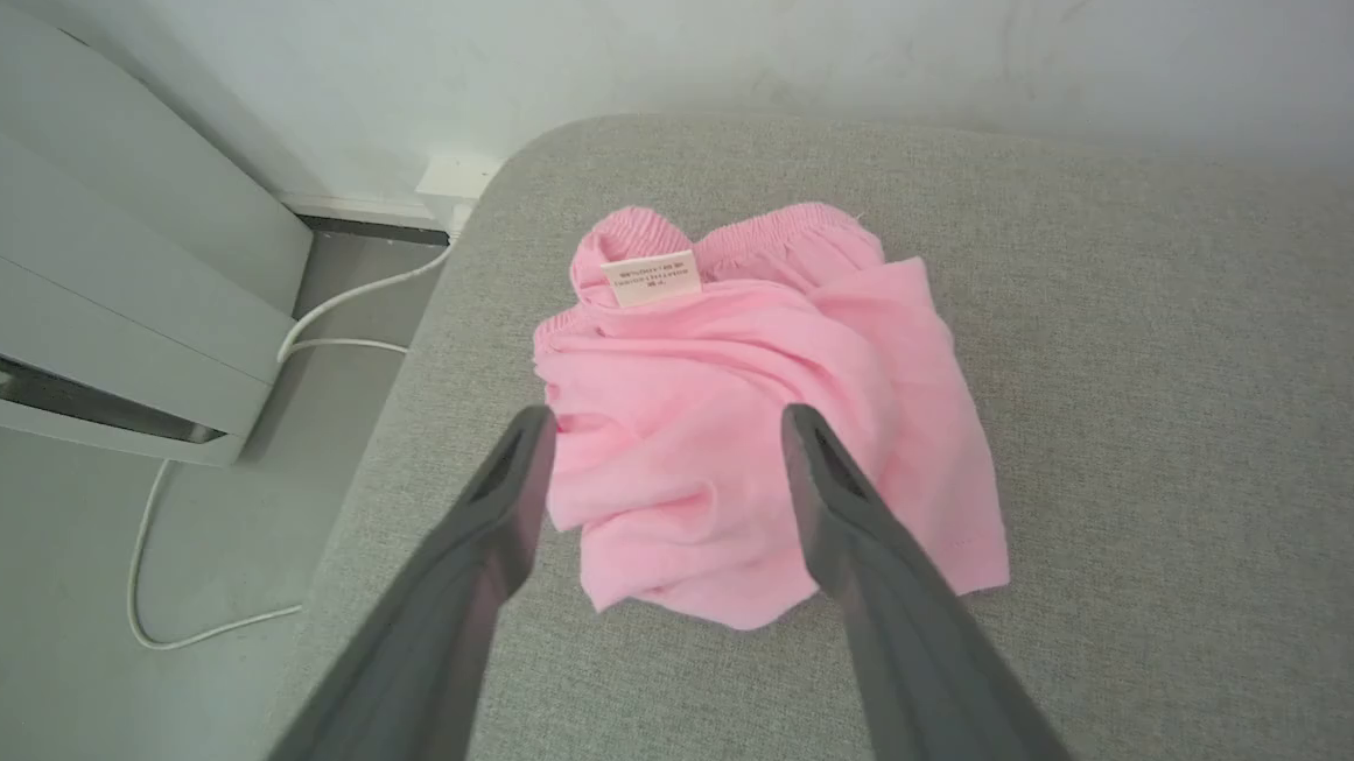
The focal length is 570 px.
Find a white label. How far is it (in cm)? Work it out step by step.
Position in the image: (650, 279)
Endpoints: (612, 286), (698, 271)
Span in pixels = √((698 − 612)² + (286 − 271)²) = 87 px
Real span ≈ 2.8 cm
Depth = focal length × real span / span in pixels = 570 × 2.8 / 87 = 18.3 cm
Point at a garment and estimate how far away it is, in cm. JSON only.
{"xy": [811, 328], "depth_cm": 16.5}
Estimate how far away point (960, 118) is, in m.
0.422
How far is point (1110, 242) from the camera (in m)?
0.256
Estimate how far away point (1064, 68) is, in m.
0.365
